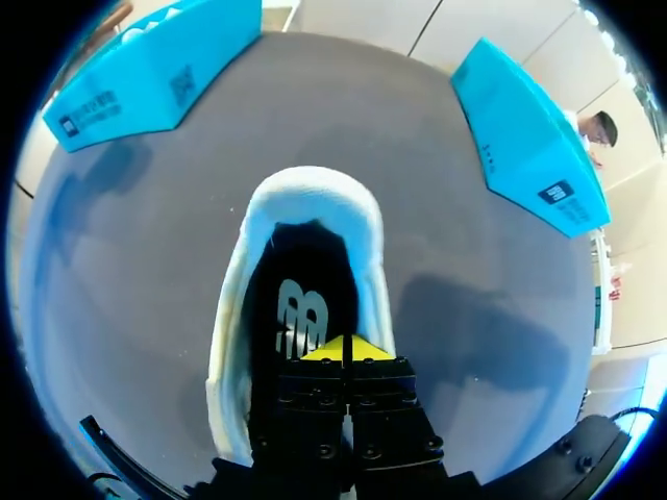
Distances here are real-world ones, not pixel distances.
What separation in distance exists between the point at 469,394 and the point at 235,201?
0.308m

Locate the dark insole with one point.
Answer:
(303, 302)

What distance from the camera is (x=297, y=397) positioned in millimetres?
65

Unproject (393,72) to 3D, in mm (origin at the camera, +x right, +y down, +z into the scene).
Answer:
(77, -314, 271)

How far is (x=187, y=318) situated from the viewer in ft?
0.452

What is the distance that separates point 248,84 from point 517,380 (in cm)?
54.3

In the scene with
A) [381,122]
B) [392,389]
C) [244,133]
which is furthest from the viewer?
[381,122]

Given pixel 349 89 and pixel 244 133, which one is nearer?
pixel 244 133

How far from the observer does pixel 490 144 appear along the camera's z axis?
0.238m

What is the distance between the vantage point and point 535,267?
0.249 meters

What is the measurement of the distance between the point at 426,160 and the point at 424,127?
0.064 metres

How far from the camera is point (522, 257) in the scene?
0.797 ft

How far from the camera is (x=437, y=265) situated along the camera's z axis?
201 mm

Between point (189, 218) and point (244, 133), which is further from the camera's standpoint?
point (244, 133)

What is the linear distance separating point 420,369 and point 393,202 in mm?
160

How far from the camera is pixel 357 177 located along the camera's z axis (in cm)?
20.0

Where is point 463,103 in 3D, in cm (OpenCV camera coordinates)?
(21.0, -27.9, 28.7)

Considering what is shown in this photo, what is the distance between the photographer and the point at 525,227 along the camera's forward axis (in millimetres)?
261
